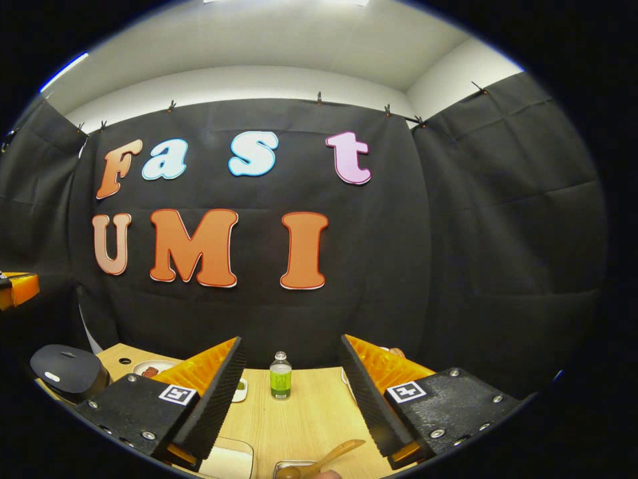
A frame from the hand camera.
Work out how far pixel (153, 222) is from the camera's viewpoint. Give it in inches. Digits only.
26.0
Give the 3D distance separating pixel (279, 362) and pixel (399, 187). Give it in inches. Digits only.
34.5
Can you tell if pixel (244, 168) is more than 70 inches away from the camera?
no
